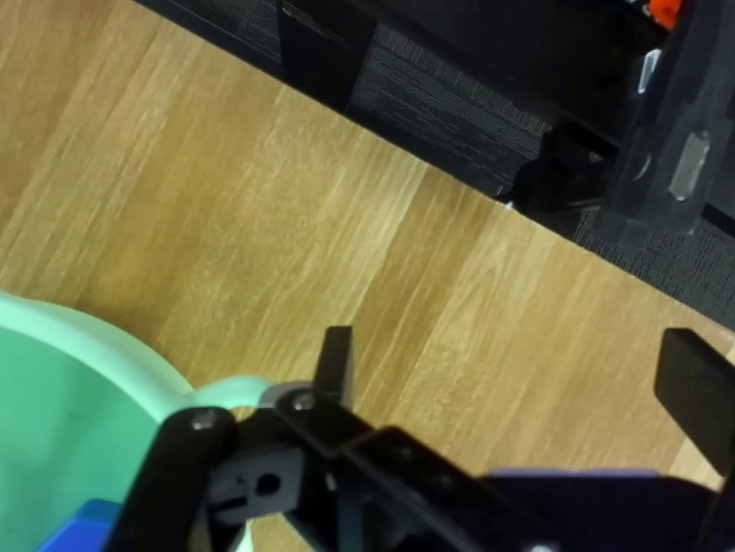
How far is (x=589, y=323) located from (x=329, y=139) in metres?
0.12

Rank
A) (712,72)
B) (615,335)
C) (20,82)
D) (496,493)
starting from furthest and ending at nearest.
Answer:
1. (615,335)
2. (20,82)
3. (712,72)
4. (496,493)

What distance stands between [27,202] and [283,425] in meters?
0.13

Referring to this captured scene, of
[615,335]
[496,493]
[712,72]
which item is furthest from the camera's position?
[615,335]

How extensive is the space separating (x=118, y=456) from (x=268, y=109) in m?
0.13

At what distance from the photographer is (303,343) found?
19.8 cm

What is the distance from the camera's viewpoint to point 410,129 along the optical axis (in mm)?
949

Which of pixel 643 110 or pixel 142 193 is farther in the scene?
pixel 142 193

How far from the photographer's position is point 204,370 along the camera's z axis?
0.643ft

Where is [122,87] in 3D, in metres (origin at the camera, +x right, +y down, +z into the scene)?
(-0.079, -0.061, 0.187)

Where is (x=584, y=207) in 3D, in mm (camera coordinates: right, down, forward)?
(81, -26, 204)

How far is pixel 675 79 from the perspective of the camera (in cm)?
15.2

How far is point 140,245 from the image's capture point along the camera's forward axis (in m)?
0.19

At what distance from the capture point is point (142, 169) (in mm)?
189

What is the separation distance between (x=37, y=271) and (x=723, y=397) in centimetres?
20.1

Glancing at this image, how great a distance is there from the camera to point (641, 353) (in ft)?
0.68

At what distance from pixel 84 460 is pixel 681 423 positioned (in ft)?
0.61

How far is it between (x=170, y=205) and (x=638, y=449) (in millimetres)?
194

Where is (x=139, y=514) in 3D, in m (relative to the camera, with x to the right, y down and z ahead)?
(-0.034, 0.036, 0.087)

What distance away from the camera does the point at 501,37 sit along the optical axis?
190 millimetres

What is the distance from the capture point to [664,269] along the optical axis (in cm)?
94.5

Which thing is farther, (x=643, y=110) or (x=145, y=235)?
(x=145, y=235)

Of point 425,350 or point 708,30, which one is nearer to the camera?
point 708,30
